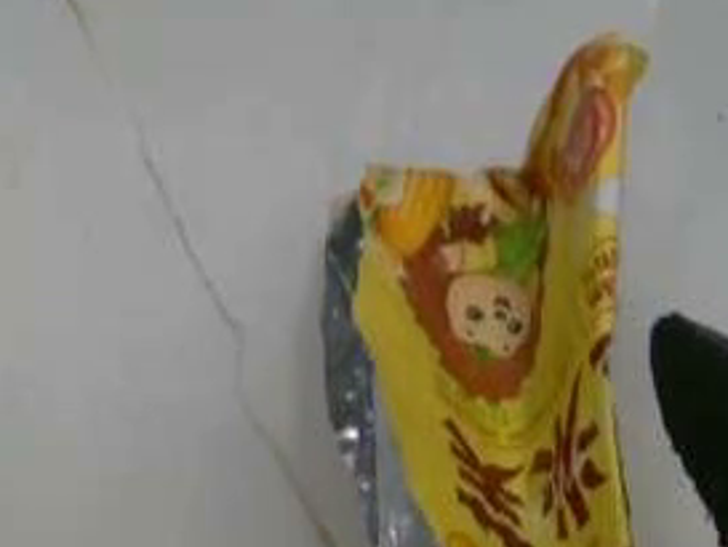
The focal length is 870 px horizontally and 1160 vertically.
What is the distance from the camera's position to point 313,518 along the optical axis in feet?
0.569

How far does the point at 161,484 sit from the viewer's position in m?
0.176

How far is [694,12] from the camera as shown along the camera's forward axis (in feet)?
0.947

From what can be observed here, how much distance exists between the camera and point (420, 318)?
0.595 feet

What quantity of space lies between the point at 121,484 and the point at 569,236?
3.79 inches

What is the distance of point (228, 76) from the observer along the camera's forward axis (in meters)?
0.264

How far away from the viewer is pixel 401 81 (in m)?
0.264

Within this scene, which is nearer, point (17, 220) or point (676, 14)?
point (17, 220)

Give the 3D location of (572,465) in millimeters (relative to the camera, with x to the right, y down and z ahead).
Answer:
(34, 24, 151)

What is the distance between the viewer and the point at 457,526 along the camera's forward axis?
0.484ft

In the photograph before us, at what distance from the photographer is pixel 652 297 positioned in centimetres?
21.5

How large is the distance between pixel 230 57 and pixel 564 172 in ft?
0.417

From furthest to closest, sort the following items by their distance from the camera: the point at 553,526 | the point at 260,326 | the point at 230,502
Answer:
the point at 260,326
the point at 230,502
the point at 553,526

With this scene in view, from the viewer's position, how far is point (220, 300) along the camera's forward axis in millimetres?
208

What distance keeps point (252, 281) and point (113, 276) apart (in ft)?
0.116

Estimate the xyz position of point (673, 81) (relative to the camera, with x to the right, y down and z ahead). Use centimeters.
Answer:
(8.5, -4.0, 26.6)

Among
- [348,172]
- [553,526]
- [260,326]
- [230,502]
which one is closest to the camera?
[553,526]

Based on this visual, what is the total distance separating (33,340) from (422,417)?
0.096 metres

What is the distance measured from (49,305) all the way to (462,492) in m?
0.110

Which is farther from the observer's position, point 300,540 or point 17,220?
point 17,220

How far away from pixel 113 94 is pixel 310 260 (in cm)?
8.4

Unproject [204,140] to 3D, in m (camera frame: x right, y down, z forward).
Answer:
(-0.046, -0.029, 0.246)

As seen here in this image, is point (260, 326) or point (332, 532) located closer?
point (332, 532)
